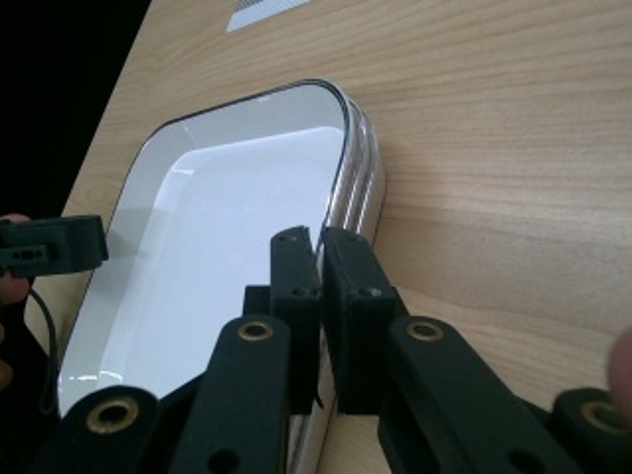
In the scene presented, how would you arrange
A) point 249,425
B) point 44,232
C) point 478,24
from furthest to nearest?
point 44,232 > point 478,24 > point 249,425

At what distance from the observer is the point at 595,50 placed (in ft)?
0.395

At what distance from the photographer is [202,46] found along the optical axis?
0.291m

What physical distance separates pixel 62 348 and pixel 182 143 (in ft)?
0.620

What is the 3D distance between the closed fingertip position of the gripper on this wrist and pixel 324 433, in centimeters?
5.5

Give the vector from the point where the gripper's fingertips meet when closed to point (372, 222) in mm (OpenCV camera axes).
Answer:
(18, -11, 26)

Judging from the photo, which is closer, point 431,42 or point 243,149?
point 431,42

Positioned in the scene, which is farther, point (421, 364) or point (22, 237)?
point (22, 237)

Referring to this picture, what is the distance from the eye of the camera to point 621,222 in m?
0.104

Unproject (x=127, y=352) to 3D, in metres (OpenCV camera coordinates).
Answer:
(-0.097, 0.059, 0.213)

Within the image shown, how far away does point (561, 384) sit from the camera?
0.101 metres

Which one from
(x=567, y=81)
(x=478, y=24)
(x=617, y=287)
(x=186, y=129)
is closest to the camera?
(x=617, y=287)

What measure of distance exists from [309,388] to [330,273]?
0.88 inches

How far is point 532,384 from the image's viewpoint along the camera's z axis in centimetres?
10.4

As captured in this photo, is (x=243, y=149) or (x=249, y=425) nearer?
(x=249, y=425)

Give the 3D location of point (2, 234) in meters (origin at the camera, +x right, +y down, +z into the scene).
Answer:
(-0.140, -0.001, 0.180)

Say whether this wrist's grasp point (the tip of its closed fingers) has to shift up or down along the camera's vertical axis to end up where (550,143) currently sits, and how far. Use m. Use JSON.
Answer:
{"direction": "up", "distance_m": 0.032}

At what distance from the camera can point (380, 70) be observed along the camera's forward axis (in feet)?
0.560

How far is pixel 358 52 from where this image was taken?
18.2 cm

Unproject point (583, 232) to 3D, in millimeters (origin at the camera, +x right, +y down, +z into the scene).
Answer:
(64, -1, 108)

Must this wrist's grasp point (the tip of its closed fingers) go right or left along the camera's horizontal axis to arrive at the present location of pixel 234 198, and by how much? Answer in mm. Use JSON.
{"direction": "left", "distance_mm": 37}

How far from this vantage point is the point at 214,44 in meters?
0.279

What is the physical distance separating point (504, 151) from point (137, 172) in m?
0.179

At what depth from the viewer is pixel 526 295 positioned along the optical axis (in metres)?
0.112

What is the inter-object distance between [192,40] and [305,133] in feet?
0.609

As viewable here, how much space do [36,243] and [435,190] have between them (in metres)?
0.168
